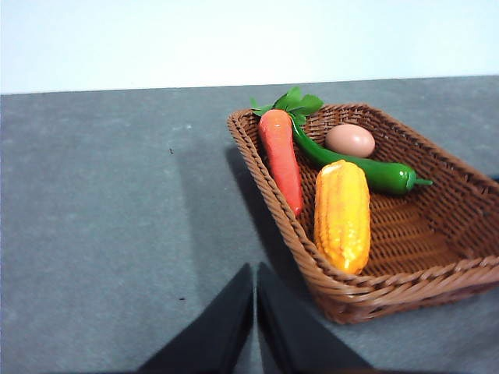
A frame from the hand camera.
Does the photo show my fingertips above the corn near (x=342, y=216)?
no
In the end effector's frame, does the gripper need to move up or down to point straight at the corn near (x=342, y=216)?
down
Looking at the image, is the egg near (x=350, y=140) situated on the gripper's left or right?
right
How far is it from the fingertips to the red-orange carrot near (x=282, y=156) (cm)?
24.4
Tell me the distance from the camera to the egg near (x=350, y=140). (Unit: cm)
41.1
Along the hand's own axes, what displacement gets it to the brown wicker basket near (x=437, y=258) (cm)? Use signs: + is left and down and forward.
[-14.9, 8.7, 15.1]
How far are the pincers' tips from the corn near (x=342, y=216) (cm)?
15.2
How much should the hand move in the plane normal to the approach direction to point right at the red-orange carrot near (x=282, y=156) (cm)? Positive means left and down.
[-2.6, 2.5]
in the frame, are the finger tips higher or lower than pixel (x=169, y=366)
higher
